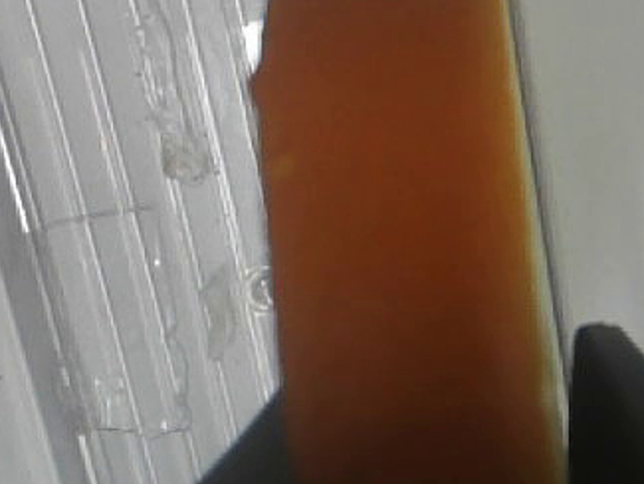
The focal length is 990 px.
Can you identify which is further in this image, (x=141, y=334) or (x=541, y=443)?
(x=141, y=334)

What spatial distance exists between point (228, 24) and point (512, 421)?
143 mm

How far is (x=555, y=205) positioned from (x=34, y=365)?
12.5 centimetres

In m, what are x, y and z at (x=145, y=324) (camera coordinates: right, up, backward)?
(-0.039, -0.018, -0.233)

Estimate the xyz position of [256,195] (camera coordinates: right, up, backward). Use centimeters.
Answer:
(-1.4, 1.0, -21.7)

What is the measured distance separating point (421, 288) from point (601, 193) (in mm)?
132

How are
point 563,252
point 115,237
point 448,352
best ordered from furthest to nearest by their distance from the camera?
point 115,237 → point 563,252 → point 448,352

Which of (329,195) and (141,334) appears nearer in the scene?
(329,195)

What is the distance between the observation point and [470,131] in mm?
79

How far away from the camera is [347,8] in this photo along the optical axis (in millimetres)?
82

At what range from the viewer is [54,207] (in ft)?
0.748

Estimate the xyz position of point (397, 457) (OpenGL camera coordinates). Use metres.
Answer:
(0.006, -0.017, -0.080)

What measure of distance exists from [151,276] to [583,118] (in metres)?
0.102

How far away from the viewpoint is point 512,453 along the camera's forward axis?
7.9 cm

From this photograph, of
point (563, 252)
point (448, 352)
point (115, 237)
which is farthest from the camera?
point (115, 237)

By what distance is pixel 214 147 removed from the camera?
0.215 m

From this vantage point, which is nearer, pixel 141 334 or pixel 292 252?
pixel 292 252

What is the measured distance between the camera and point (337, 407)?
0.081 metres

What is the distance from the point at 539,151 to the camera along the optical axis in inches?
7.83

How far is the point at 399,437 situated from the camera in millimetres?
80

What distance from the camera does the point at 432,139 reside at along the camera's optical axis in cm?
7.9

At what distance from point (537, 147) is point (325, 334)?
129 mm

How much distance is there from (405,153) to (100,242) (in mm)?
160
